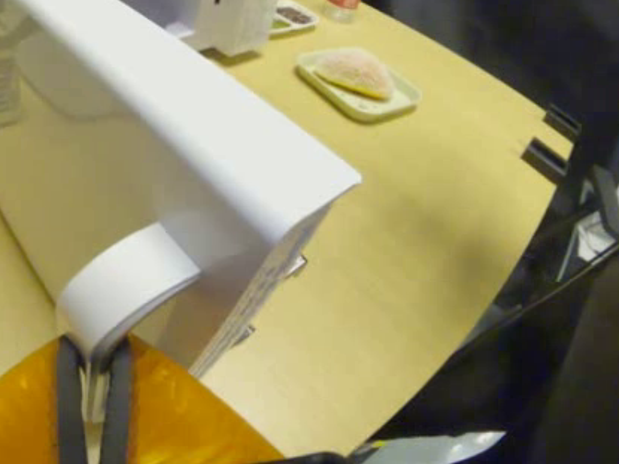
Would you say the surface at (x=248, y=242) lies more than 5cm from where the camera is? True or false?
true

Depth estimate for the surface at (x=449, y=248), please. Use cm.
53.5cm

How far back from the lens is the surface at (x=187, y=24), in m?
0.553m

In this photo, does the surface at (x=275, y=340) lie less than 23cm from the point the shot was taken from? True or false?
false

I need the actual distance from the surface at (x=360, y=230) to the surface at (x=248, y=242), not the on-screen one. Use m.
0.396m

